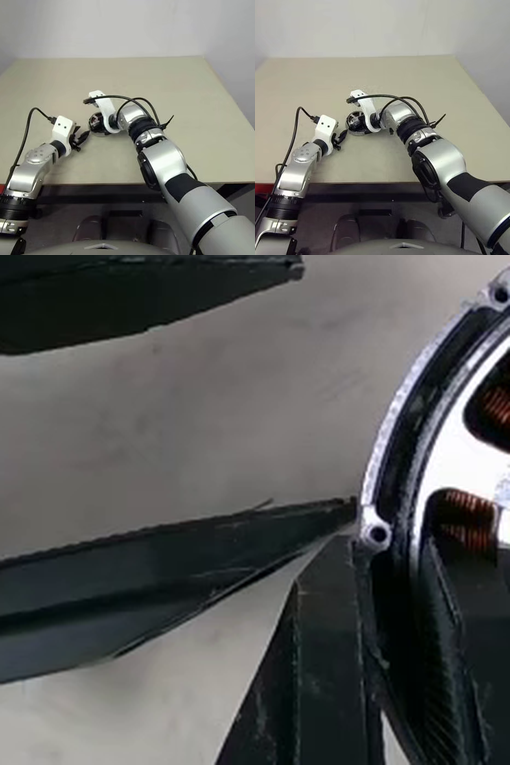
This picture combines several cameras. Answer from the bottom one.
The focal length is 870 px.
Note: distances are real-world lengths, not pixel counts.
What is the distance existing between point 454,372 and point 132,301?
53mm

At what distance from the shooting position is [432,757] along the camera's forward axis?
3.08 inches

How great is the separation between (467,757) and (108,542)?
0.06 metres

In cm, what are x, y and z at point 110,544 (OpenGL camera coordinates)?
(-1.8, -0.4, -11.2)

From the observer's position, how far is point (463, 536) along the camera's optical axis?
3.67 inches

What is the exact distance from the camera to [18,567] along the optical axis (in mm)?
113

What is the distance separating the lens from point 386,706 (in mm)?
99

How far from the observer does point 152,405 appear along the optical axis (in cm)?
17.0

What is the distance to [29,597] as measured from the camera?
11.2 centimetres

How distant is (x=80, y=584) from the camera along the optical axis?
0.367ft

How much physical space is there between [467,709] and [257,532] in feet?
0.16

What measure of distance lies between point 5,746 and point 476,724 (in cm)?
12.0

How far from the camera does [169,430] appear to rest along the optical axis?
0.17m

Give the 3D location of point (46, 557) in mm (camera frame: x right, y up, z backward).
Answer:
(-27, -6, -113)

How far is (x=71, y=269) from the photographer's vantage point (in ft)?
0.38

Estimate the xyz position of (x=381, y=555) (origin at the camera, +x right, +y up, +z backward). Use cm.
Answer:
(1.4, -0.5, -9.5)
